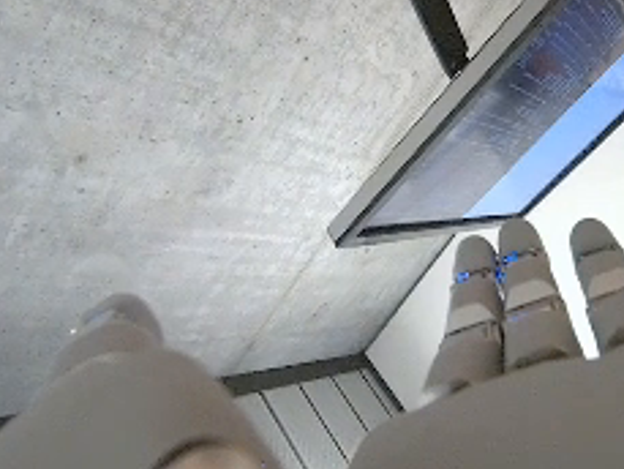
Question: Which of point (88, 96) and point (589, 203) is the camera farther from?
Answer: Point (589, 203).

Question: What's the depth of point (140, 91) in this frame (m)?
Answer: Approx. 1.19m.

Question: Check the photo: how much farther is point (377, 323) than point (178, 143) (m)?
Answer: Approx. 1.25m.

Question: How far back from the lens is point (69, 151) (m)?
Answer: Approx. 1.21m.

Question: What's the depth to point (412, 399) (m)?
Answer: Approx. 2.49m.

